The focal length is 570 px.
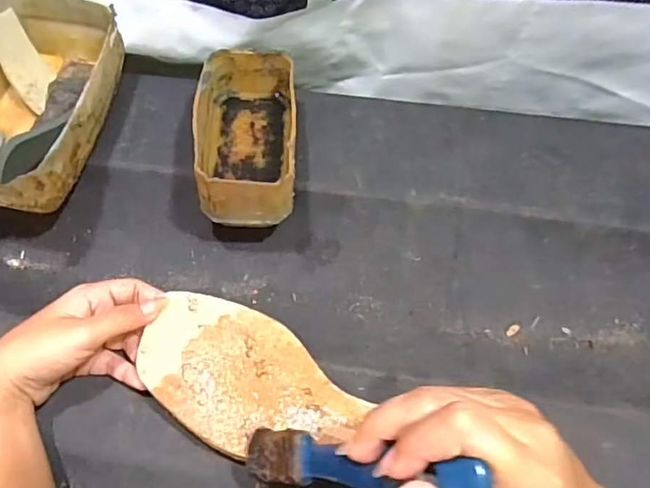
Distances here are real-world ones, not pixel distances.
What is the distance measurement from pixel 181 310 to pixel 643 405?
312 mm

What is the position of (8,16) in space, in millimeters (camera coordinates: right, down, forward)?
(-266, -191, 441)

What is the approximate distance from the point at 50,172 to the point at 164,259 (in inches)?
4.52

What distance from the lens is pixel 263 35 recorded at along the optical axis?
63.1 cm

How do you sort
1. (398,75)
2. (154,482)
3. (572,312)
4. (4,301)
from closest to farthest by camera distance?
(154,482), (4,301), (572,312), (398,75)

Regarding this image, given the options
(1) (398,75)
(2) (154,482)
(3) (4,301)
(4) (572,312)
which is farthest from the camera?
(1) (398,75)

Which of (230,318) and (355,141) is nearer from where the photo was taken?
(230,318)

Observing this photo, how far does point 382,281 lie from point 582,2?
1.297 ft

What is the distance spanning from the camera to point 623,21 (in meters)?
0.648

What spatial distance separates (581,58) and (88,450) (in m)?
0.655

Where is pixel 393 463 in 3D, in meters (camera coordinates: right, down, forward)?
(0.025, 0.085, 0.229)

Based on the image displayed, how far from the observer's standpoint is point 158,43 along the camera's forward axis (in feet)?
2.080

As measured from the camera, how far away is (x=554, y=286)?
1.514ft

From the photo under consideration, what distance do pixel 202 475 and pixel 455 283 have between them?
0.761 ft

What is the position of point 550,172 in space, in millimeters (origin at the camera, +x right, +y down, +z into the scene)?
(174, -57, 479)

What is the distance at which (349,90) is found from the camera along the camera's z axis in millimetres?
751

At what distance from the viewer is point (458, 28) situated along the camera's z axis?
0.653 metres

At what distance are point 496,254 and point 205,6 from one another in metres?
0.404

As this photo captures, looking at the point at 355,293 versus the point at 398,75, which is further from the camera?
the point at 398,75

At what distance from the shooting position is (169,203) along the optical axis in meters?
0.459

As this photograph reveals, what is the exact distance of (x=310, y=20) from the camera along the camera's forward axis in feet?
2.085

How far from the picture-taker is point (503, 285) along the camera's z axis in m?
0.456

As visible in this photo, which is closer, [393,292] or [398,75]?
[393,292]
